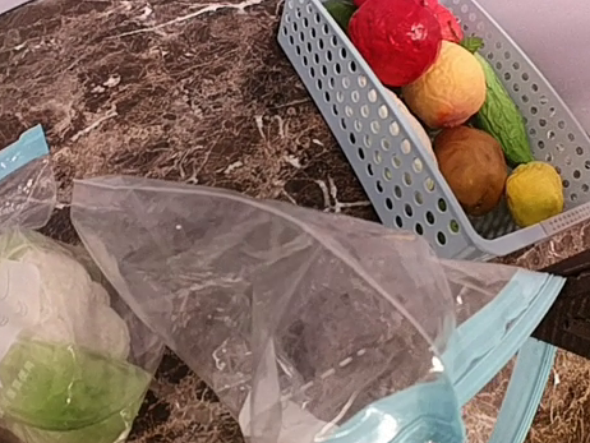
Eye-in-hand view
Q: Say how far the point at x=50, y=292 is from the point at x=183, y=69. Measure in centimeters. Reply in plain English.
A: Best guess: 25.8 centimeters.
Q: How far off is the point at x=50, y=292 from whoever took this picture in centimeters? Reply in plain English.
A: Roughly 14.9 centimeters.
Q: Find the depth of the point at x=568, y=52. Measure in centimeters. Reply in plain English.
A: 51.8 centimeters.
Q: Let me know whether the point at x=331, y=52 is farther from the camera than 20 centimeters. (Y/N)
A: Y
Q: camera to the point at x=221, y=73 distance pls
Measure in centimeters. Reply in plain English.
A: The camera is 36.1 centimeters from the point at x=221, y=73.
